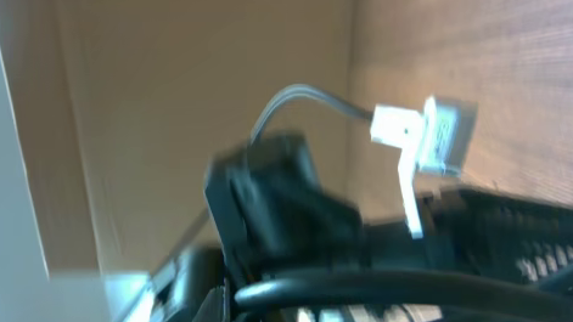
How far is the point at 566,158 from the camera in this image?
28.5 cm

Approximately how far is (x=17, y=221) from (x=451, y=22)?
6.946ft

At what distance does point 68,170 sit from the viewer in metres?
0.852

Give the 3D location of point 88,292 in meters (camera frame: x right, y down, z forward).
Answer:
(-1.065, 0.707, 2.007)

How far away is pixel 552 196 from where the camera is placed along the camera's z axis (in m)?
0.297

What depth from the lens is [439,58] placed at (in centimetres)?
45.8

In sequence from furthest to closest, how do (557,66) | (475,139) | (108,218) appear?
(108,218) → (475,139) → (557,66)

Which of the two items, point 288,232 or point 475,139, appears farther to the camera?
point 475,139

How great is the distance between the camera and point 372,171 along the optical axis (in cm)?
69.7

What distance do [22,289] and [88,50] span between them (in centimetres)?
181.4

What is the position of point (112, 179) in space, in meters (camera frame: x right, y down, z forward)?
(-0.398, 0.042, 0.864)

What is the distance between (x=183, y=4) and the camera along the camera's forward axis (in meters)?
0.786

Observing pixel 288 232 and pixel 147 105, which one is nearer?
pixel 288 232

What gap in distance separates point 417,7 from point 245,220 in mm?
403

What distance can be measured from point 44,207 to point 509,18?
3.090ft

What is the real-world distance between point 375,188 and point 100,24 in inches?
25.06

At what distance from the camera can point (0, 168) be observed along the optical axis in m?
1.743

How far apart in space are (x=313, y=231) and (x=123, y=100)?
2.350ft

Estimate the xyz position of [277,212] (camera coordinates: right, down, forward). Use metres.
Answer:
(-0.006, 0.029, 0.228)

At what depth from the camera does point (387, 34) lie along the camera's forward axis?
0.615 m

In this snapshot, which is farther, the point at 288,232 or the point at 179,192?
the point at 179,192

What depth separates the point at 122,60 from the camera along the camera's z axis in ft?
2.636

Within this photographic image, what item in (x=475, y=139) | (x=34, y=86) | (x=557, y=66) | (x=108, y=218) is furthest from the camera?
(x=108, y=218)
